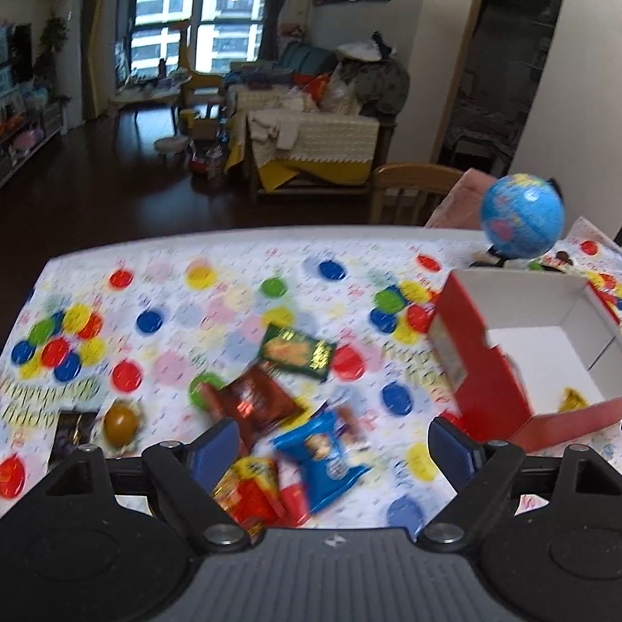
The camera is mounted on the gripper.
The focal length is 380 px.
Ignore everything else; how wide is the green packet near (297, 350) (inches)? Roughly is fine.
2 in
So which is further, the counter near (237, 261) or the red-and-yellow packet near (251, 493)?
The counter
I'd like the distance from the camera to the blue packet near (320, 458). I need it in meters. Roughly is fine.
0.32 m
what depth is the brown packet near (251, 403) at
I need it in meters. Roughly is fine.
0.34 m
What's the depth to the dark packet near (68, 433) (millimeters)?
297 mm
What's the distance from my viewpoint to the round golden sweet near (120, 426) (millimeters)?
319 mm
